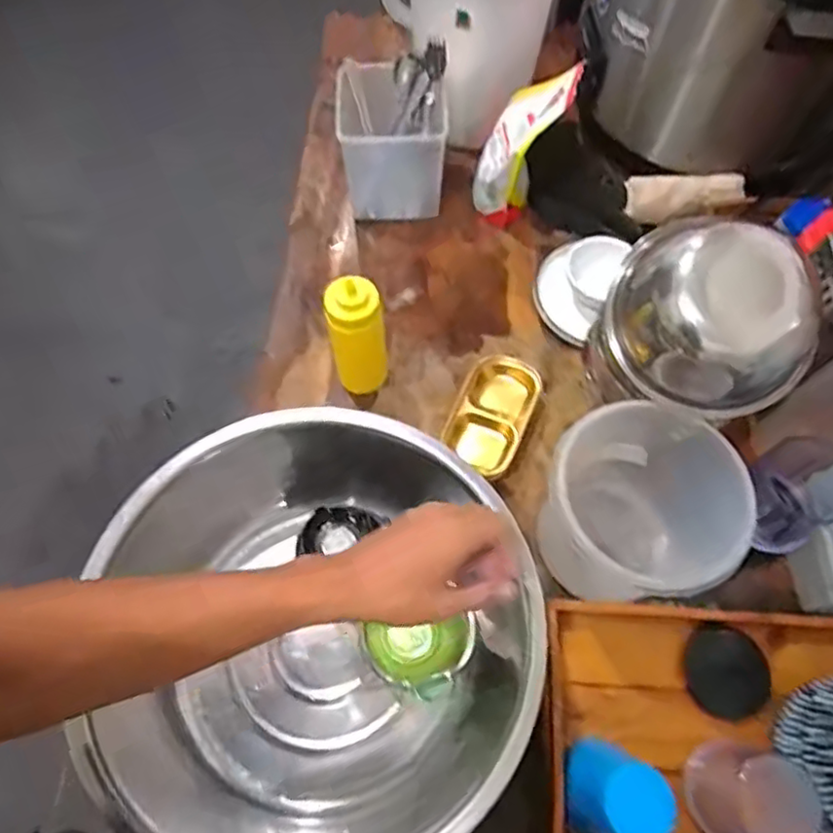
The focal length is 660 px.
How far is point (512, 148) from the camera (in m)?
0.813
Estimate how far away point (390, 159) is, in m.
0.813
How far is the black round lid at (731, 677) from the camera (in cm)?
64.5
